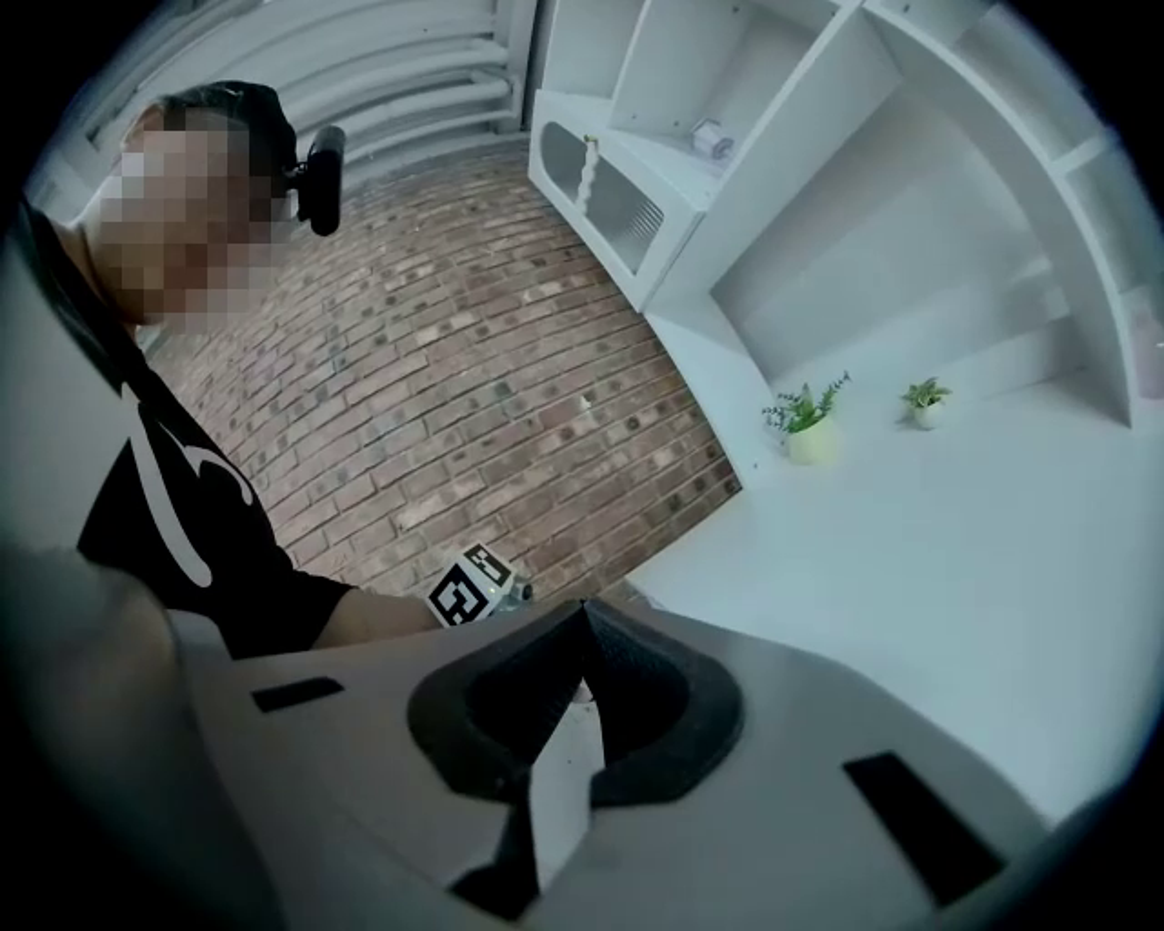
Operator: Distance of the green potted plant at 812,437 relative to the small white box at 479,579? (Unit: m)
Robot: 0.646 m.
